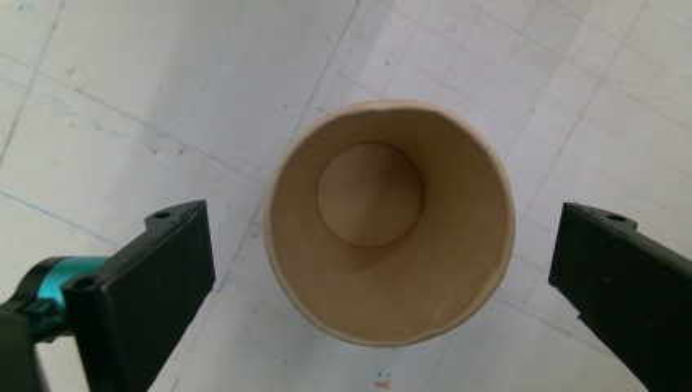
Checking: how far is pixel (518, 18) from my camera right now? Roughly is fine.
about 173 mm
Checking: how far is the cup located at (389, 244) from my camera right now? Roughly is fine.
about 182 mm
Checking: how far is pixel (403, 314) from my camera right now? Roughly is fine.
about 119 mm
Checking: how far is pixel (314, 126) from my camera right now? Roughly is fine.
about 95 mm
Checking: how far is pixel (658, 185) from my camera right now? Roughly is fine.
about 184 mm
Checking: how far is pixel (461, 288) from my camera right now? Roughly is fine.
about 115 mm
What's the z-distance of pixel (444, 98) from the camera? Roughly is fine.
about 177 mm
